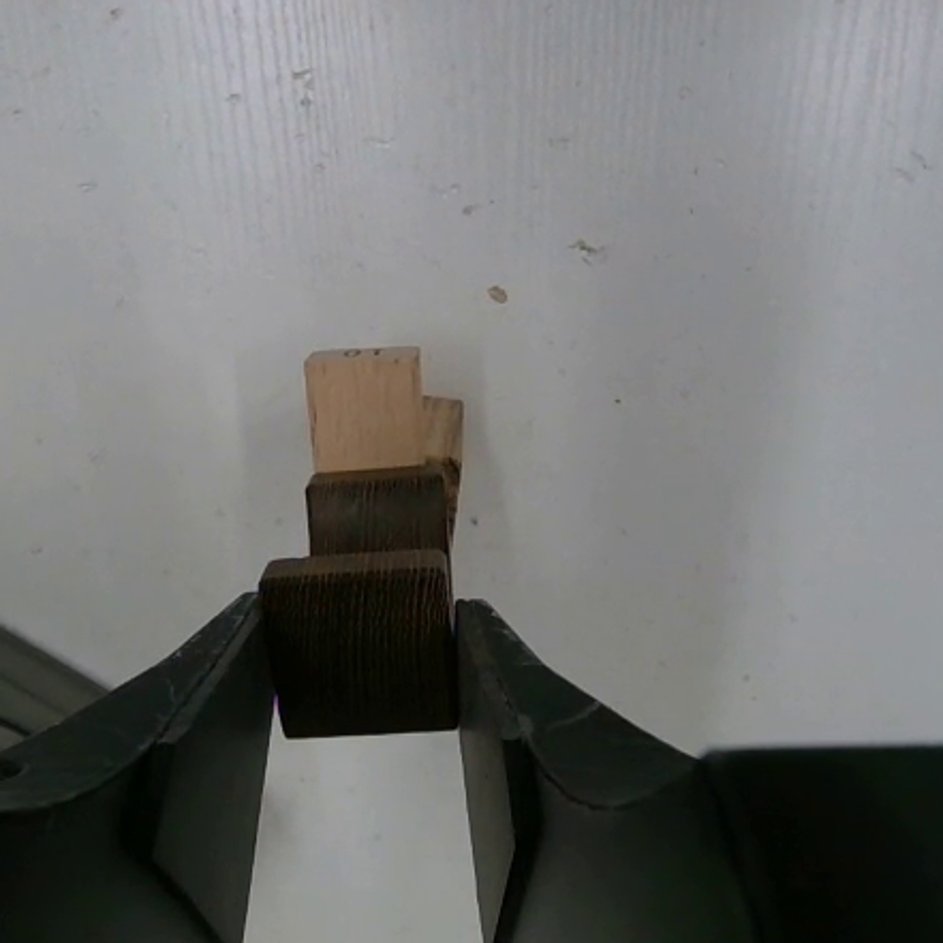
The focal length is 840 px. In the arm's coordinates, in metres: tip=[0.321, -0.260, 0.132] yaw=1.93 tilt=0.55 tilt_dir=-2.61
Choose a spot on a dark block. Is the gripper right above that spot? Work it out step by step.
Dark block: pixel (358, 625)
Going straight down, the gripper lands at: (362, 616)
Offset right in the picture ≈ 0.001 m
Offset up in the picture ≈ 0.006 m
Picture right, in the arm's axes = (cos(yaw), sin(yaw)) = (cos(1.93), sin(1.93)) = (-0.352, 0.936)
Picture up, in the arm's axes = (-sin(yaw), cos(yaw)) = (-0.936, -0.352)
Move = offset right × picture right + offset up × picture up = 0.001 × (-0.352, 0.936) + 0.006 × (-0.936, -0.352) = (-0.006, -0.001) m
Goal = tip + move = (0.321, -0.260) + (-0.006, -0.001) = (0.315, -0.261) m
Distance to move = √((-0.006)² + (-0.001)²) = 0.006 m
Lined up (within 0.02 m)? 0.006 < 0.02, so yes
